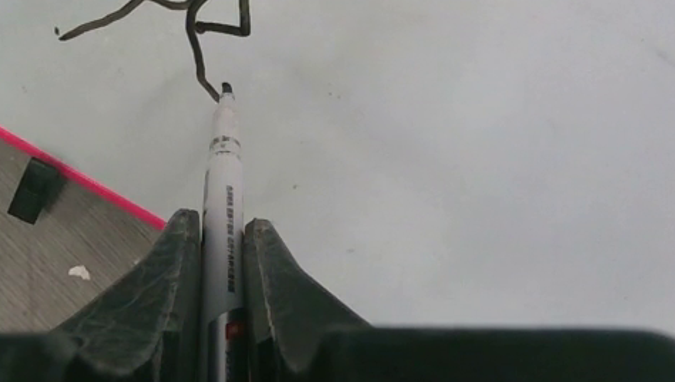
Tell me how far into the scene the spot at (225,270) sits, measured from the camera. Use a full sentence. Seen from the camera, the spot at (225,270) lies at a depth of 122 mm.
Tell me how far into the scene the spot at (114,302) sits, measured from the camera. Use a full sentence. Seen from the camera, the spot at (114,302) lies at a depth of 89 mm.
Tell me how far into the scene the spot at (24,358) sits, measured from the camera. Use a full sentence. Seen from the camera, the spot at (24,358) lies at a depth of 33 mm.
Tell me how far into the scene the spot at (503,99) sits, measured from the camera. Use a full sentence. Seen from the camera, the spot at (503,99) lies at a depth of 224 mm.
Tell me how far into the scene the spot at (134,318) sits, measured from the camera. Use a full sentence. Seen from the camera, the spot at (134,318) lies at a depth of 83 mm.
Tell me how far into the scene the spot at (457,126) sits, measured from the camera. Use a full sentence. Seen from the camera, the spot at (457,126) lies at a depth of 231 mm.
